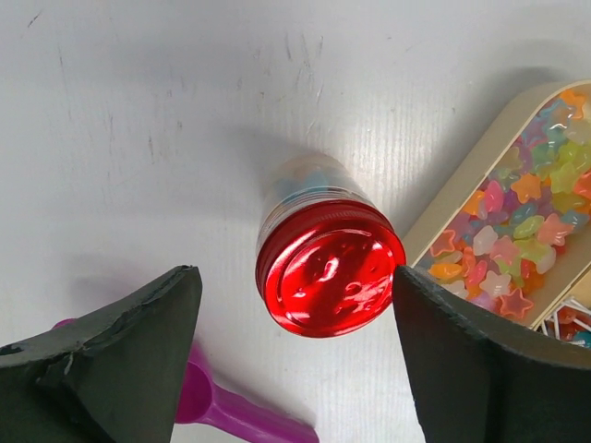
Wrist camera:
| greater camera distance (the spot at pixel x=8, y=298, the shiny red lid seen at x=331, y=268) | The spot at pixel x=8, y=298. |
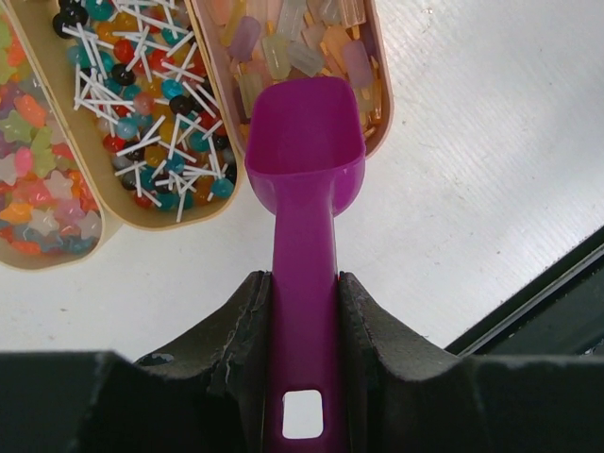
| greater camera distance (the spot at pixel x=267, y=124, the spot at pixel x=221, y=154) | The spot at pixel x=221, y=154. |
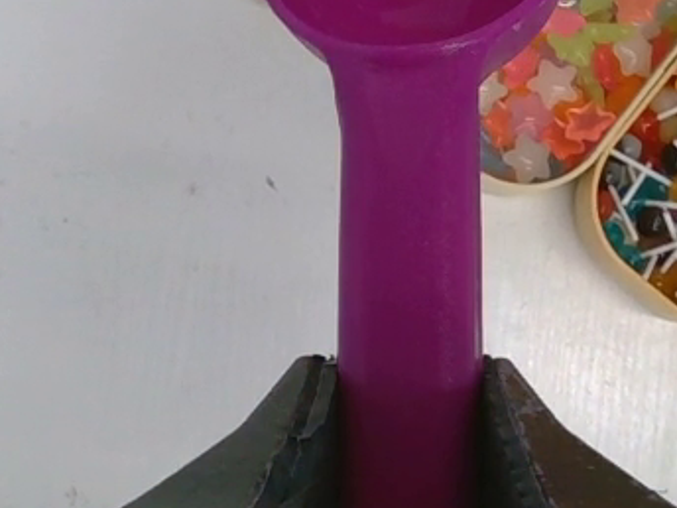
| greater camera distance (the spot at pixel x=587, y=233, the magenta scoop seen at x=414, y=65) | The spot at pixel x=587, y=233. |
